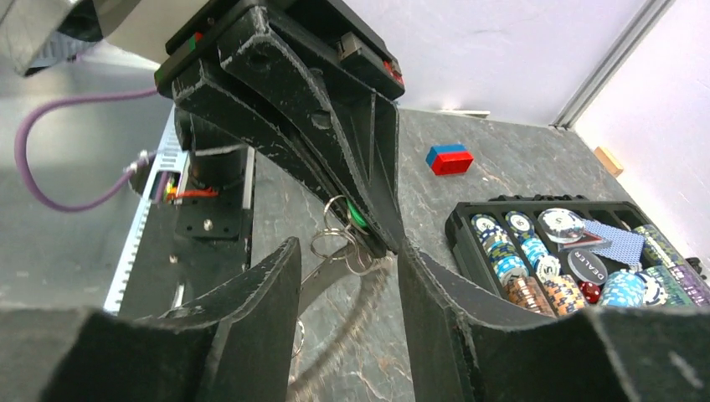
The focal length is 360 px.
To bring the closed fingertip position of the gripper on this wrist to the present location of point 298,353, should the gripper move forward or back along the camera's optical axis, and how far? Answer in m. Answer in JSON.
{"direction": "forward", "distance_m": 0.207}

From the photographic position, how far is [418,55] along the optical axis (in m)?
0.721

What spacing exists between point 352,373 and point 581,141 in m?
0.744

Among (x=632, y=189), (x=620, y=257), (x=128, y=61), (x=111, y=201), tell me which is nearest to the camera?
(x=111, y=201)

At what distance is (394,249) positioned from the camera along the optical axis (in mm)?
178

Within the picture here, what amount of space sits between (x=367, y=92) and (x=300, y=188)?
345 mm

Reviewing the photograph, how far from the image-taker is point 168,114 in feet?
1.782

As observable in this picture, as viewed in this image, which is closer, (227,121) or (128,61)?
(227,121)

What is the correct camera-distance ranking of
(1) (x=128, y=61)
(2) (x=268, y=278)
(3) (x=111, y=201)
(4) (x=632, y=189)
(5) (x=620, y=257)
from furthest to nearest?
1. (4) (x=632, y=189)
2. (1) (x=128, y=61)
3. (5) (x=620, y=257)
4. (3) (x=111, y=201)
5. (2) (x=268, y=278)

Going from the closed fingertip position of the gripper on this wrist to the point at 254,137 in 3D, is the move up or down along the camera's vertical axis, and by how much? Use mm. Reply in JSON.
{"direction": "up", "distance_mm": 44}

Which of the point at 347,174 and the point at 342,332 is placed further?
the point at 342,332

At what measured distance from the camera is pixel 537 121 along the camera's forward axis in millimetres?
883

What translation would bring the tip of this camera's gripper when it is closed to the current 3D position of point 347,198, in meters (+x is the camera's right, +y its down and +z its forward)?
(-0.001, -0.018, 0.016)

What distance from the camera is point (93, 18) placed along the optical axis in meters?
0.116

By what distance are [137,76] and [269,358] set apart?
647 mm

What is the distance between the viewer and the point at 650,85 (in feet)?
2.287

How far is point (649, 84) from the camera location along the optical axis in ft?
2.295

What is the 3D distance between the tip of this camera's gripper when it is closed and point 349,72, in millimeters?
75

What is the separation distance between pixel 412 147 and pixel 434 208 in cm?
14.1

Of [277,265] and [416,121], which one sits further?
[416,121]

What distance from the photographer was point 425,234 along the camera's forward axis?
50.2 cm

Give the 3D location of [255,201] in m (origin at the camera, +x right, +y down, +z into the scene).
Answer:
(-0.127, -0.001, 0.473)

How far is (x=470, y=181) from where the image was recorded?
1.993 ft

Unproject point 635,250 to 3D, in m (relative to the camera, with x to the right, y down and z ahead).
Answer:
(0.366, 0.063, 0.465)

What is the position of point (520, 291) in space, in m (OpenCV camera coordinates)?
(0.181, 0.097, 0.390)

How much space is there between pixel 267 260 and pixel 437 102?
0.771 m

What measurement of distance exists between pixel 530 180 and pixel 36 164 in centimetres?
73.4
